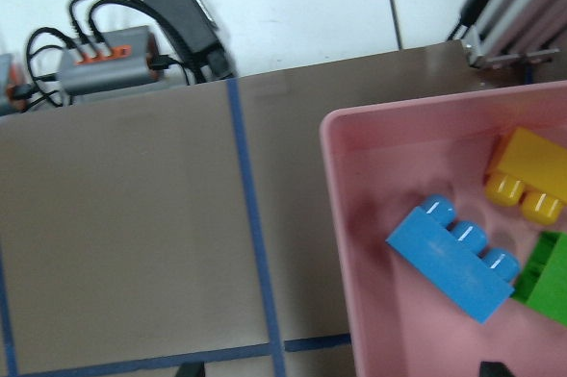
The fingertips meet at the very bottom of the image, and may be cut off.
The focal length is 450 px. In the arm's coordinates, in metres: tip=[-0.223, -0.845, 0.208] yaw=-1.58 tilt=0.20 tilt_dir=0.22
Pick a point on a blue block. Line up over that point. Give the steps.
Blue block: pixel (444, 254)
Spot straight below the gripper: (340, 297)
Gap right in the picture ≈ 0.080 m
Gap up in the picture ≈ 0.036 m
Picture right, in the arm's axes = (cos(yaw), sin(yaw)) = (cos(-1.58), sin(-1.58)) = (-0.009, -1.000)
Picture up, in the arm's axes = (-sin(yaw), cos(yaw)) = (1.000, -0.009)
Move = gap right * picture right + gap up * picture up = 0.080 * (-0.009, -1.000) + 0.036 * (1.000, -0.009) = (0.035, -0.080) m
Target = tip + move = (-0.223, -0.845) + (0.035, -0.080) = (-0.188, -0.925) m
Length of the move = sqrt(0.035^2 + (-0.080)^2) = 0.087 m
Already lined up (within 0.02 m)? 0.087 >= 0.02, so no
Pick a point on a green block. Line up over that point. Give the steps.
Green block: pixel (565, 269)
Spot straight below the gripper: (340, 297)
Gap right in the picture ≈ 0.171 m
Gap up in the picture ≈ 0.023 m
Picture right, in the arm's axes = (cos(yaw), sin(yaw)) = (cos(-1.58), sin(-1.58)) = (-0.009, -1.000)
Picture up, in the arm's axes = (-sin(yaw), cos(yaw)) = (1.000, -0.009)
Move = gap right * picture right + gap up * picture up = 0.171 * (-0.009, -1.000) + 0.023 * (1.000, -0.009) = (0.021, -0.171) m
Target = tip + move = (-0.223, -0.845) + (0.021, -0.171) = (-0.202, -1.016) m
Length of the move = sqrt(0.021^2 + (-0.171)^2) = 0.172 m
Already lined up (within 0.02 m)? 0.172 >= 0.02, so no
